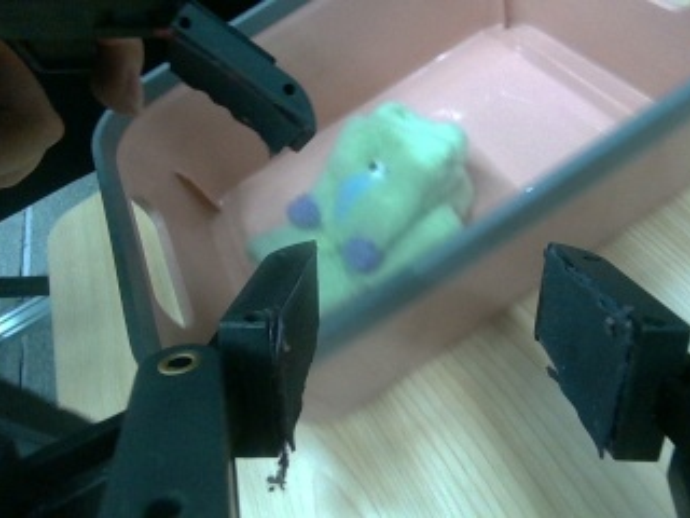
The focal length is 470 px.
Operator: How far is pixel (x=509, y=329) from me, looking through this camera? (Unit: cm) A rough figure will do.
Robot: 21
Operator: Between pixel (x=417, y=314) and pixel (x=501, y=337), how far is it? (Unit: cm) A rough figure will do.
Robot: 6
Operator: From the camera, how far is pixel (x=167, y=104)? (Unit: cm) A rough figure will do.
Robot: 26
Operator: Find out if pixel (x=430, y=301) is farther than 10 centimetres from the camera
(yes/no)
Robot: Yes
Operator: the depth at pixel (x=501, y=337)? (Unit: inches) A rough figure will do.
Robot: 8
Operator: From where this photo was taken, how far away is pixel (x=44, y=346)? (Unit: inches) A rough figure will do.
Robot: 49
